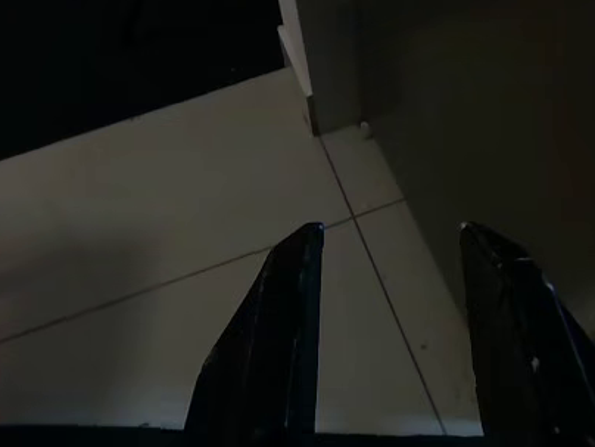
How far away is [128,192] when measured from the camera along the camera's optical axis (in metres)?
0.95

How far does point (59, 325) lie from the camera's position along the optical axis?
2.897ft

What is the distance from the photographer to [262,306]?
83 millimetres

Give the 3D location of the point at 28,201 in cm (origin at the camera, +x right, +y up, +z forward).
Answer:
(-42.2, 3.6, 97.0)

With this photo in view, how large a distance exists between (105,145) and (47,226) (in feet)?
0.52

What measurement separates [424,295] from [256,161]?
0.34 m

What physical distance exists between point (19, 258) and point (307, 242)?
93.1cm

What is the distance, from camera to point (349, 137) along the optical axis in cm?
93.7

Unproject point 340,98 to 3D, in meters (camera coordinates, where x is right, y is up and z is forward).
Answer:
(0.068, 0.190, 0.881)

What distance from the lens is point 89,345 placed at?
2.838 ft

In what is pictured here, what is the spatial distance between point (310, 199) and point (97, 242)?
326 mm

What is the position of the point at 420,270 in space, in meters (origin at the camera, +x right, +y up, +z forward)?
(0.175, -0.066, 0.826)

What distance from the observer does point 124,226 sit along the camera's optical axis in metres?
0.93

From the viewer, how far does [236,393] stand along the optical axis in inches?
2.80

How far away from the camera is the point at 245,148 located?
956 millimetres

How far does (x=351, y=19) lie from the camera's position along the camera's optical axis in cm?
76.5

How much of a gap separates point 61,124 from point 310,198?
0.46m

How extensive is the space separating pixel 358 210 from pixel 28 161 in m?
0.55
